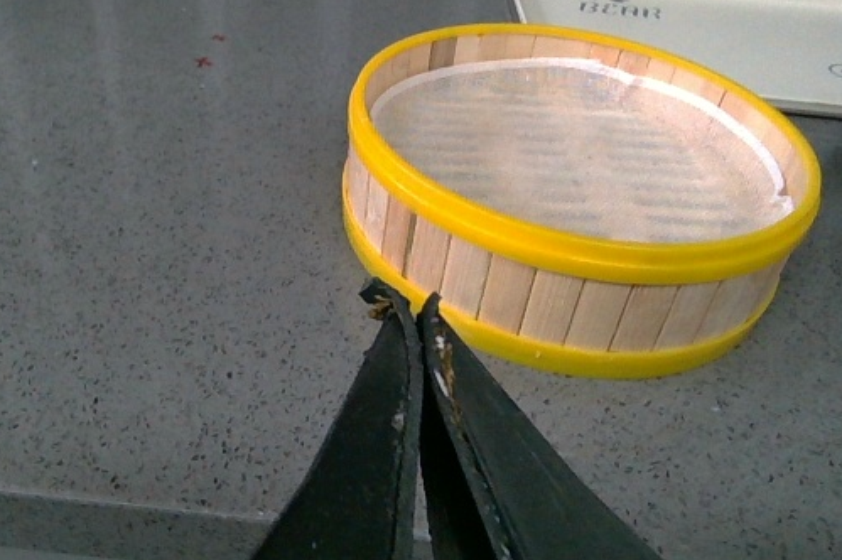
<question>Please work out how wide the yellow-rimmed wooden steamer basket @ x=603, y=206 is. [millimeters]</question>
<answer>182 mm</answer>
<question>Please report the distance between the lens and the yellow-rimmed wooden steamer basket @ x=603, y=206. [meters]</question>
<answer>0.324 m</answer>
